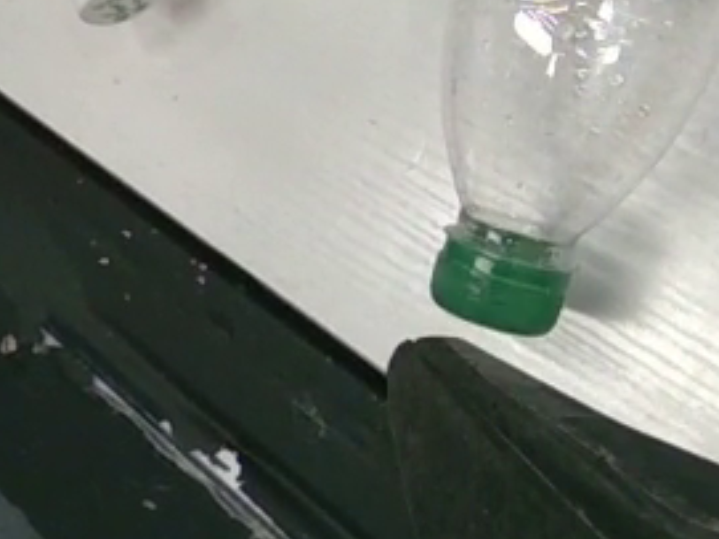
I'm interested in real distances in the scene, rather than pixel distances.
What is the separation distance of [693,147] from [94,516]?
0.796 ft

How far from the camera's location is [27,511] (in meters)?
0.439

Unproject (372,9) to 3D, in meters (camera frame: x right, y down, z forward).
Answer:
(0.003, -0.080, 0.357)

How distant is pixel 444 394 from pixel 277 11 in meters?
0.263

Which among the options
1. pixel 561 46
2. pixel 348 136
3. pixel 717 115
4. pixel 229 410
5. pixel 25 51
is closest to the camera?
pixel 561 46

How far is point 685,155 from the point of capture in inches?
12.39

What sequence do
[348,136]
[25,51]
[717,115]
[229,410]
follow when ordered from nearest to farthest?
[717,115] < [348,136] < [229,410] < [25,51]

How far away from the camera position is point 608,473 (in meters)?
0.101

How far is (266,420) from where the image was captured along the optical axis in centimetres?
38.3

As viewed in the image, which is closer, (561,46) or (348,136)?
(561,46)

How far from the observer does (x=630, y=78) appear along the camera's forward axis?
27.4cm

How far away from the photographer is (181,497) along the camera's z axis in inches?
15.71

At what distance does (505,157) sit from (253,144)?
117mm

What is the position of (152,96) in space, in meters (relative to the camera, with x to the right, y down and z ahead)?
(-0.074, -0.062, 0.403)

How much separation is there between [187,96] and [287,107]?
0.140 ft

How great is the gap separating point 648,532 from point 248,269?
0.301 metres

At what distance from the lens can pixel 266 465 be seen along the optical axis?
382mm

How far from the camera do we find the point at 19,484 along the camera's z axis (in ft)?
1.446

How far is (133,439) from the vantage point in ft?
1.345

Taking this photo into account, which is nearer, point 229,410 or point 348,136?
point 348,136

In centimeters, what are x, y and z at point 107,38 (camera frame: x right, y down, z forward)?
(-9.3, -8.5, 41.3)

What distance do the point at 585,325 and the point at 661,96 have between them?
7.5 centimetres
